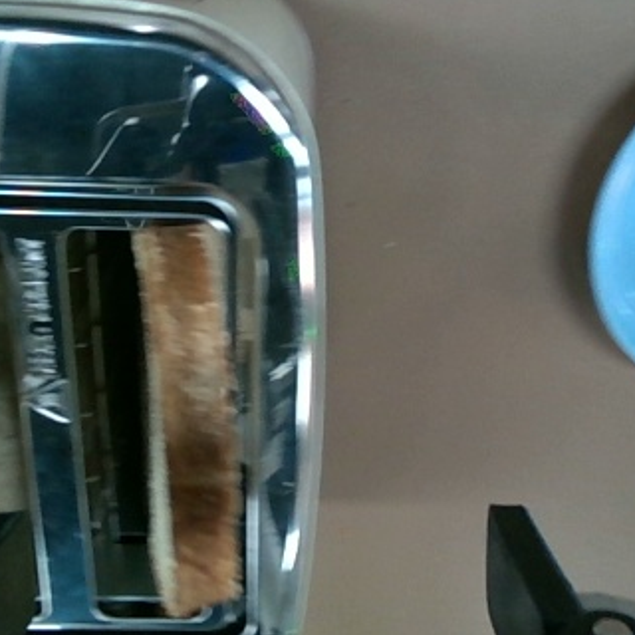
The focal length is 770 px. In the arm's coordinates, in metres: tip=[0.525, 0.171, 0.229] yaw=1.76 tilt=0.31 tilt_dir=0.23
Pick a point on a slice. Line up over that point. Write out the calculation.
Slice: at (195, 479)
Spot straight below the gripper: (274, 371)
Error right in the picture ≈ -0.020 m
Error up in the picture ≈ -0.013 m
Picture right, in the arm's axes = (cos(yaw), sin(yaw)) = (cos(1.76), sin(1.76)) = (-0.188, 0.982)
Picture up, in the arm's axes = (-sin(yaw), cos(yaw)) = (-0.982, -0.188)
Move = error right × picture right + error up × picture up = -0.020 × (-0.188, 0.982) + (-0.013) × (-0.982, -0.188) = (0.017, -0.017) m
New position = tip + move = (0.525, 0.171) + (0.017, -0.017) = (0.542, 0.154) m
Length of the move = √(0.017² + (-0.017)²) = 0.024 m
Lined up already (within 0.02 m)? 0.024 ≥ 0.02, so no
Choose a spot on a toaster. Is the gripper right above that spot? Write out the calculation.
Toaster: at (58, 108)
Spot straight below the gripper: (274, 371)
Error right in the picture ≈ -0.049 m
Error up in the picture ≈ 0.079 m
Picture right, in the arm's axes = (cos(yaw), sin(yaw)) = (cos(1.76), sin(1.76)) = (-0.188, 0.982)
Picture up, in the arm's axes = (-sin(yaw), cos(yaw)) = (-0.982, -0.188)
Move = error right × picture right + error up × picture up = -0.049 × (-0.188, 0.982) + 0.079 × (-0.982, -0.188) = (-0.068, -0.063) m
New position = tip + move = (0.525, 0.171) + (-0.068, -0.063) = (0.457, 0.108) m
Length of the move = √((-0.068)² + (-0.063)²) = 0.093 m
Lined up (within 0.02 m)? 0.093 ≥ 0.02, so no
